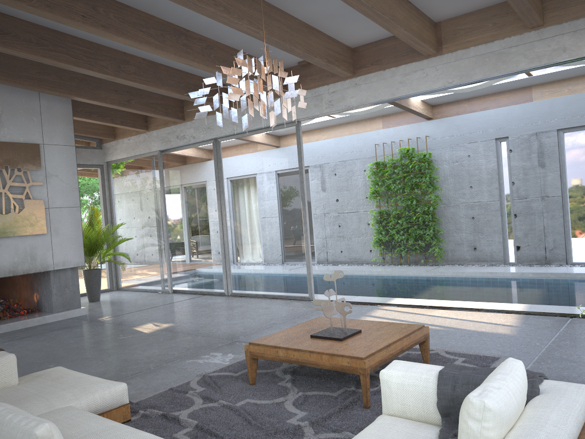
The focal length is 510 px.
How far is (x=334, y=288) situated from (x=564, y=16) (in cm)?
548

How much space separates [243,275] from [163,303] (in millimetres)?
1426

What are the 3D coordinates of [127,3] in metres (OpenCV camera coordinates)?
(-1.77, -2.32, 5.43)

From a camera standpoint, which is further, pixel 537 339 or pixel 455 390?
pixel 537 339

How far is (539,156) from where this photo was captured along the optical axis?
9429 mm

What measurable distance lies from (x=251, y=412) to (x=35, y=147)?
5877 millimetres

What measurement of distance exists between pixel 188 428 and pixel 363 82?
500cm

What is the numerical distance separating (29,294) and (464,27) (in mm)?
7531

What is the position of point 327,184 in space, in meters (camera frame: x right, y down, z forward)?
(0.85, -0.85, 12.41)

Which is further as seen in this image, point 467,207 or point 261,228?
point 467,207

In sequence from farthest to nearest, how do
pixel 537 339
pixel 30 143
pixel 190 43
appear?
pixel 30 143 > pixel 190 43 > pixel 537 339

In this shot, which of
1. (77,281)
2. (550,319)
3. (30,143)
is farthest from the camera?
(77,281)

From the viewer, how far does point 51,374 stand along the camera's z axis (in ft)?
12.2

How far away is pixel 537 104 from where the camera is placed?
9.40 meters

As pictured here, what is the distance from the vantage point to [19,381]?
146 inches

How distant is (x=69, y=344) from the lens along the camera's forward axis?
6004mm

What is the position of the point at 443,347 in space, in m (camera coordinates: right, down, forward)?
(1.40, 1.19, 4.70)

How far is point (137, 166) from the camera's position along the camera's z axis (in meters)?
10.1

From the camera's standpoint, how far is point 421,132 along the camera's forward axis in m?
10.8

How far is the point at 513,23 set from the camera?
558 cm

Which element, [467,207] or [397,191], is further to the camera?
[397,191]

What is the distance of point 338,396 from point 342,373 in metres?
0.51

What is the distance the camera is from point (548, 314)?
5.61 meters
